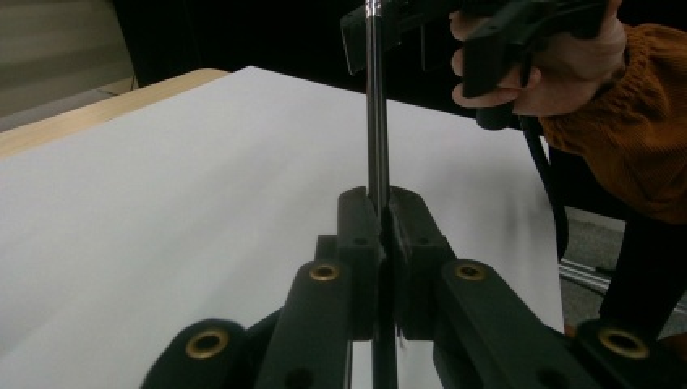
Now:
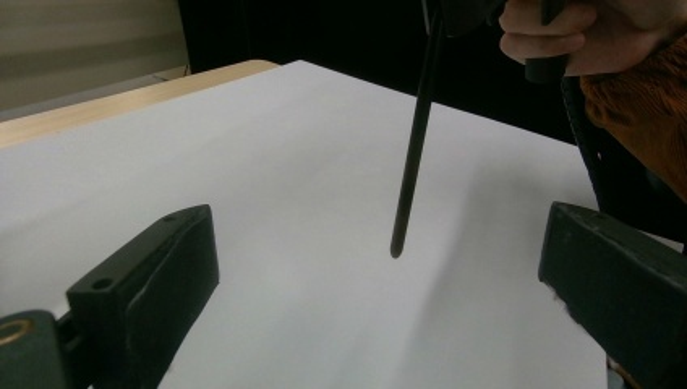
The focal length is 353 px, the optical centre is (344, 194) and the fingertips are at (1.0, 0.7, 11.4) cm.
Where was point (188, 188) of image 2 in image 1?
[141, 213]
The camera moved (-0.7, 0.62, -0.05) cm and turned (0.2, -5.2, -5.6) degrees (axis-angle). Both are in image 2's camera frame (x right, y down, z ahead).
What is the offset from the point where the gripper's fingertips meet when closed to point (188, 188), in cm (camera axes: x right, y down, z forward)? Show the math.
Match in image 1: (141, 213)
Lens distortion: small
With the camera's turn undone = (141, 213) rotated by (-0.2, 5.2, 5.6) degrees = (181, 196)
Shift in y = 196 − 188 = 8 px, too small to triangulate
Estimated depth ≈ 30.5 cm
Right of the camera = (x − centre x) × depth ÷ focal length = (188 − 344) × 30.5 ÷ 353 = -13.5 cm
Down from the camera = (y − centre y) × depth ÷ focal length = (188 − 194) × 30.5 ÷ 353 = -0.5 cm
From the fingertips = (right, down, depth) − fingertips = (-13.5, -0.5, 30.5) − (1.0, 0.7, 11.4) = (-14.5, -1.2, 19.1) cm
Between the fingers? no
